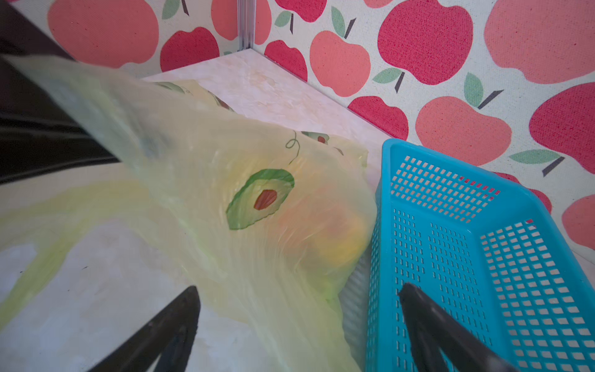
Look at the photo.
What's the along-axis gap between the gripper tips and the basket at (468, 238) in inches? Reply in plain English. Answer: For the fingertips to be even with the basket at (468, 238), the arm must advance 9.7 inches.
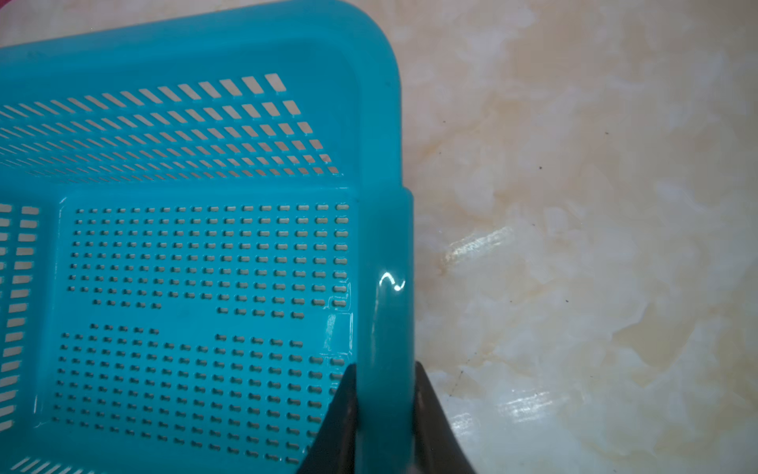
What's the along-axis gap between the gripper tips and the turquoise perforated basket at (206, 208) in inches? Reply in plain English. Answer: For the fingertips to be even with the turquoise perforated basket at (206, 208), the arm must advance 4.5 inches.
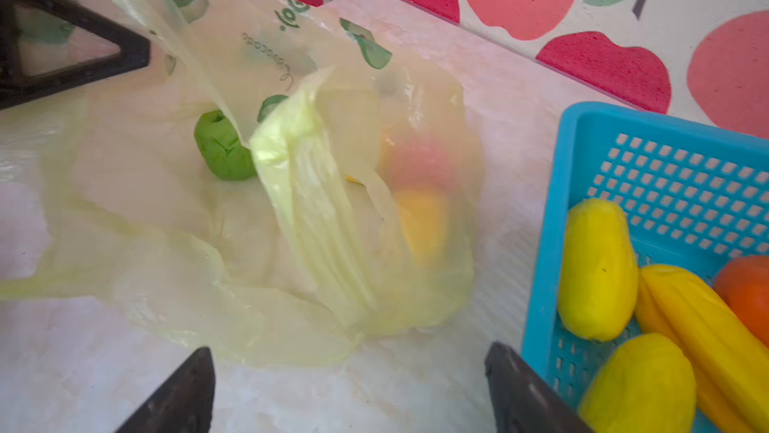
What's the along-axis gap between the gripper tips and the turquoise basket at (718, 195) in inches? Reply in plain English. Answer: For the fingertips to be even with the turquoise basket at (718, 195), the arm must advance 7.5 inches.
